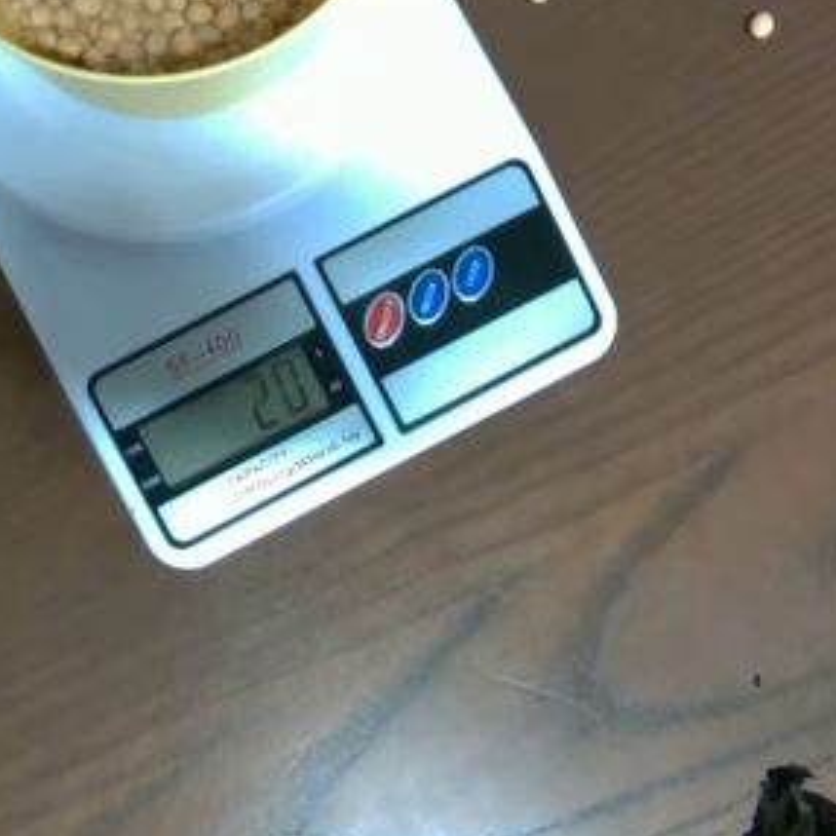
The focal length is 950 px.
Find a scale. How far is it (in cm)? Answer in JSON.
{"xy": [296, 261], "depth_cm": 26.8}
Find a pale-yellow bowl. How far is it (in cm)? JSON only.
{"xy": [185, 95], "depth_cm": 22.3}
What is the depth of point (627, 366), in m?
0.289
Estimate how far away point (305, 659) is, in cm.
28.3
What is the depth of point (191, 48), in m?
0.241
